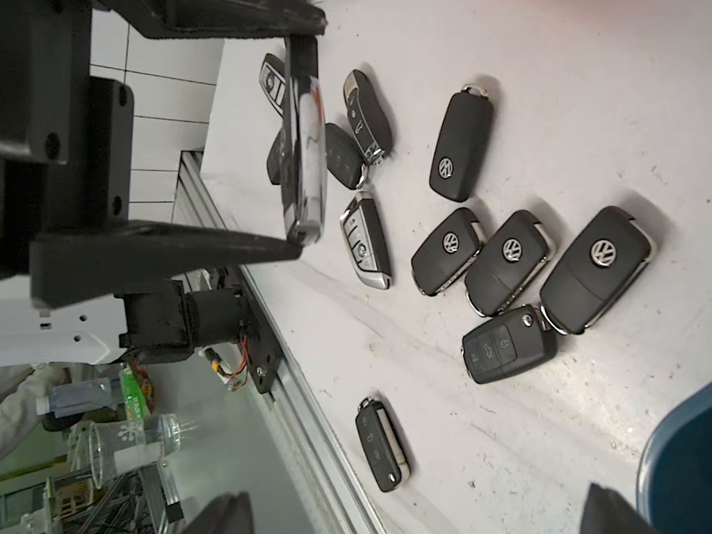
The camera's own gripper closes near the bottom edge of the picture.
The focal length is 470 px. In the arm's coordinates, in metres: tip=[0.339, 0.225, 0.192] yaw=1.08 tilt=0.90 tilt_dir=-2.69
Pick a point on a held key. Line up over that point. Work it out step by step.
Held key: at (304, 147)
Going straight down, the gripper lands at: (688, 372)
Error right in the image ≈ -0.074 m
Error up in the image ≈ 0.085 m
Image right, in the arm's axes = (cos(yaw), sin(yaw)) = (cos(1.08), sin(1.08)) = (0.471, 0.882)
Image up, in the arm's axes = (-sin(yaw), cos(yaw)) = (-0.882, 0.471)
Move = error right × image right + error up × image up = -0.074 × (0.471, 0.882) + 0.085 × (-0.882, 0.471) = (-0.110, -0.025) m
New position = tip + move = (0.339, 0.225) + (-0.110, -0.025) = (0.229, 0.200) m
Length of the move = √((-0.110)² + (-0.025)²) = 0.113 m
Lined up to begin with (within 0.02 m)? 0.113 ≥ 0.02, so no
